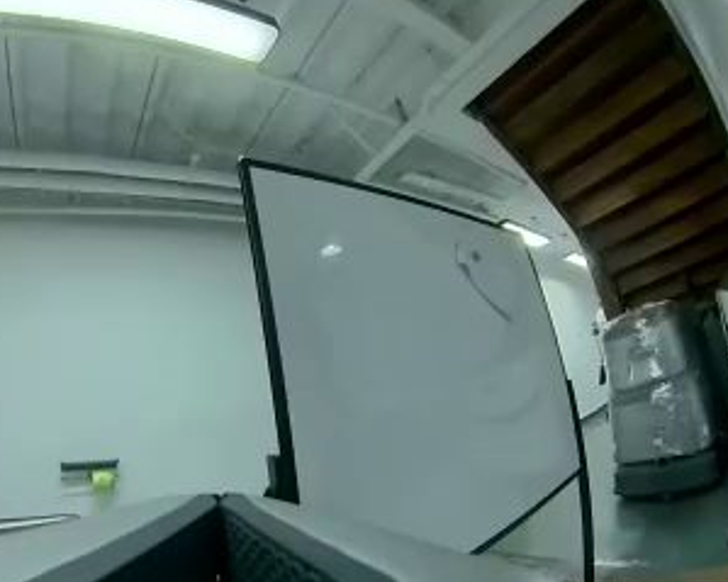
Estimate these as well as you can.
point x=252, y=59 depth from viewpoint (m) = 1.29
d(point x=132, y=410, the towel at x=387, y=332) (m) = can't see any towel
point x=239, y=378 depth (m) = 2.05
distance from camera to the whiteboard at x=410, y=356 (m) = 0.81
